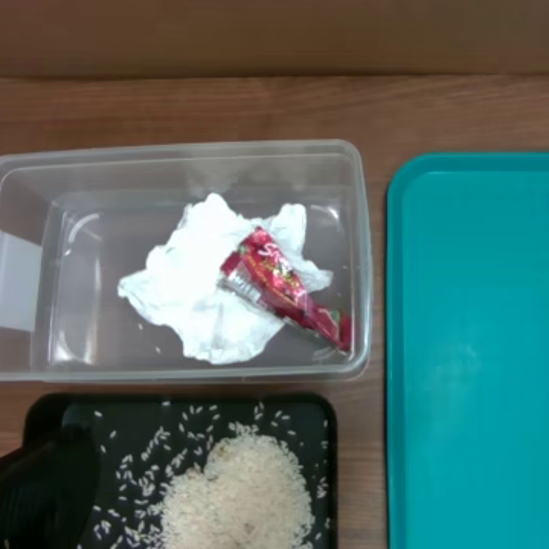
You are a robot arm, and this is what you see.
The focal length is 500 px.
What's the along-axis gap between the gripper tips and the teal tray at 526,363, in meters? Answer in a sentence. In the gripper's forward direction, the gap from the tips to the teal tray at 526,363 measures 0.302 m.
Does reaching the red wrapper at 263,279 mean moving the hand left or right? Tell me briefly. The red wrapper at 263,279 lies to the gripper's left.
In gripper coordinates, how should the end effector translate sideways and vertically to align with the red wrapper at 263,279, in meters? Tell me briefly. It's 0.064 m to the left and 0.119 m down.
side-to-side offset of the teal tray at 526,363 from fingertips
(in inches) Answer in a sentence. The lateral move that lines the hand up with the teal tray at 526,363 is 6.9 in to the right.
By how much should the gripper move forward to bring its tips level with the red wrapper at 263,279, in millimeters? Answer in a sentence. The remaining forward travel before the fingers are even with the red wrapper at 263,279 is 311 mm.
